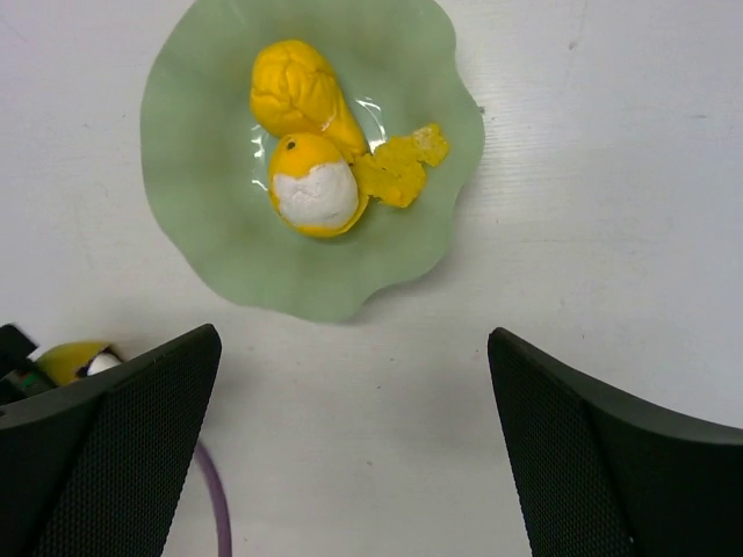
<question>How much does the wrist need to advance for the fingertips to be even with the fruit bowl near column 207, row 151?</question>
<answer>20.1 cm ahead.</answer>
<question>How far must I translate sideways so my jaws align with the fruit bowl?</question>
<answer>Probably 11.5 cm left.</answer>
